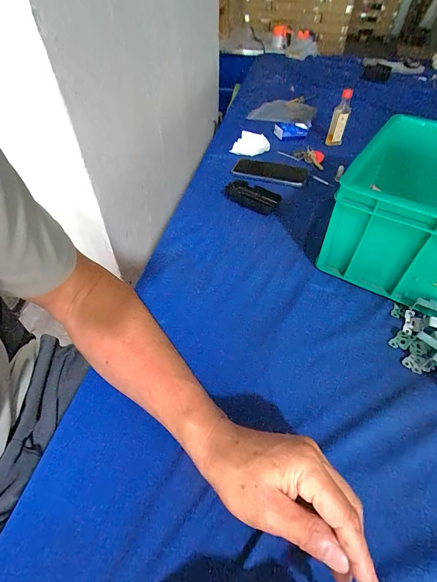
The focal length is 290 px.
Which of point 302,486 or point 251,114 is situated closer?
point 302,486

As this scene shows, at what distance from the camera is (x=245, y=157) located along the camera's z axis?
71.2 cm

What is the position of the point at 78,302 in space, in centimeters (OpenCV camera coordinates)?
(-14.9, 1.2, 31.5)

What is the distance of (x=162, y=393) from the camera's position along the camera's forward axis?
0.277m

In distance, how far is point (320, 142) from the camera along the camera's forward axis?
0.728 m

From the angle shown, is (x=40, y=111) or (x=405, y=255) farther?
(x=40, y=111)

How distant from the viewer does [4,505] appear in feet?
1.059

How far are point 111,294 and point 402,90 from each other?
1344 mm

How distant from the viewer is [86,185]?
726 mm

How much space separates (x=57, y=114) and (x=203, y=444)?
2.282ft

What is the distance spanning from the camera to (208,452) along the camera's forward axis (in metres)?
0.239

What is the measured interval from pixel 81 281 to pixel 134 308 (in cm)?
6.3

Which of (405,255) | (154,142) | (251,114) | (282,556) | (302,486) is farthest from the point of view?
(154,142)

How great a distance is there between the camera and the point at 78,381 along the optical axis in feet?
1.446

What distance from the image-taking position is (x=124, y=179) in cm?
86.3

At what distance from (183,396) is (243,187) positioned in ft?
1.487

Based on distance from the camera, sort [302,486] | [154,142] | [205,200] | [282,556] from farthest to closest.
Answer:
[154,142]
[205,200]
[282,556]
[302,486]

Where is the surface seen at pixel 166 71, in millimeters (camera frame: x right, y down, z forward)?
(-200, -843, 1134)

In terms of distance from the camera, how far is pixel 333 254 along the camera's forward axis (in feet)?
1.418

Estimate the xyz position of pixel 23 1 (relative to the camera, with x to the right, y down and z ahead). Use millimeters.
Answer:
(-320, -476, 484)

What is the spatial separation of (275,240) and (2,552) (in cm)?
53.5

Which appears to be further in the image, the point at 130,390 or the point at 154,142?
the point at 154,142

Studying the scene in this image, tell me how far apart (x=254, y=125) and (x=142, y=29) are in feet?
1.925
